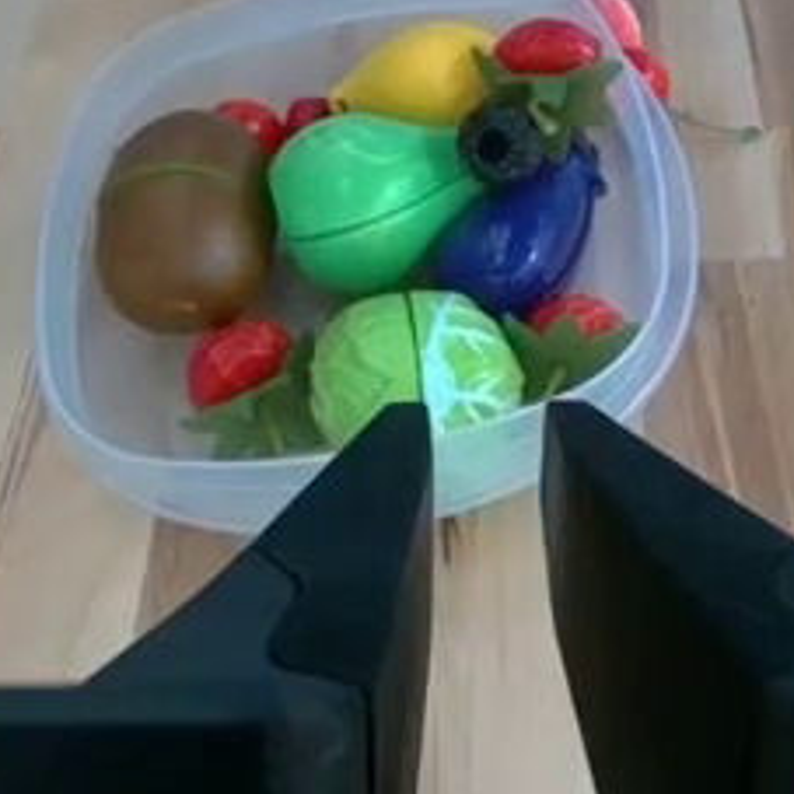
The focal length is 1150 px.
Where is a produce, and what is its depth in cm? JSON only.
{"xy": [180, 246], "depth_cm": 30.2}
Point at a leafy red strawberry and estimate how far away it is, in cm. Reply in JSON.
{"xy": [561, 43], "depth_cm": 31.1}
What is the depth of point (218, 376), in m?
0.296
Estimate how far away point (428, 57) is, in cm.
31.1
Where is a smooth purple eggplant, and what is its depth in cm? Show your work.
Pixel: (505, 253)
Endpoints: (495, 192), (563, 285)
Size in the image = √((563 − 495)² + (285 − 192)²) = 115 px
Actual size ≈ 2.9 cm
Distance = focal length × actual size ÷ size in the image = 1150 × 2.9 ÷ 115 = 29.0 cm
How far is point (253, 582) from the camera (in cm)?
7.0
